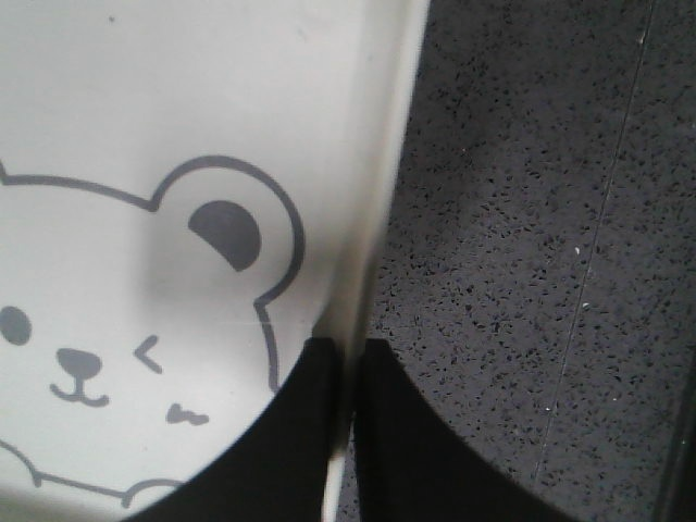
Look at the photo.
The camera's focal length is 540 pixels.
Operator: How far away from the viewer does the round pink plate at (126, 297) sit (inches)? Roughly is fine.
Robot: not found
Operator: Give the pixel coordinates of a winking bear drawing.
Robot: (120, 326)
